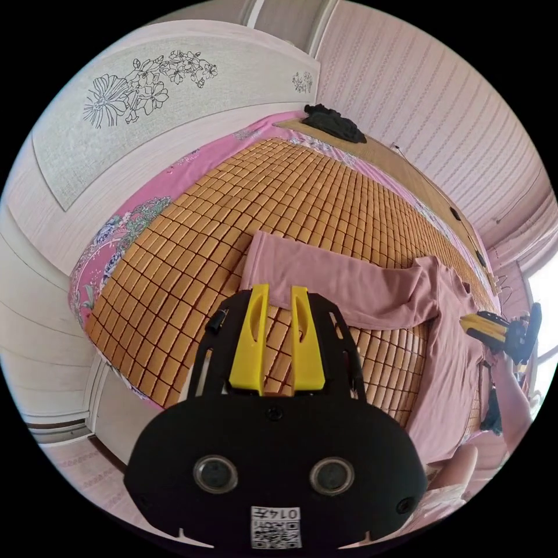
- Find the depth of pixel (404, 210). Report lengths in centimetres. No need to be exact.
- It's roughly 53 cm from the lens.
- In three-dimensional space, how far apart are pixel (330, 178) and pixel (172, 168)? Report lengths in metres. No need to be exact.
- Best guess: 0.55 m.
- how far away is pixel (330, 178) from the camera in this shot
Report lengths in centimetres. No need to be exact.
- Roughly 49 cm.
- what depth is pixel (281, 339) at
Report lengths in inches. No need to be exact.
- The depth is 10 in.
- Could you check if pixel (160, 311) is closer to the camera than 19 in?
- Yep
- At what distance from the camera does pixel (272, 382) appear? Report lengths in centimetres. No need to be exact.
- About 23 cm.
